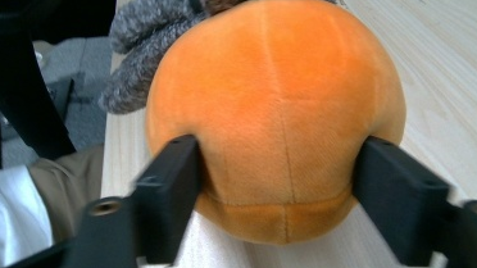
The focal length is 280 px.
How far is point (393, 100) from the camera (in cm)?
9.4
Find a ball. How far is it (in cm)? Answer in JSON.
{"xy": [273, 94], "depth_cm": 7.9}
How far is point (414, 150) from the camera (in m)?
0.194
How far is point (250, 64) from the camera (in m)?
0.082
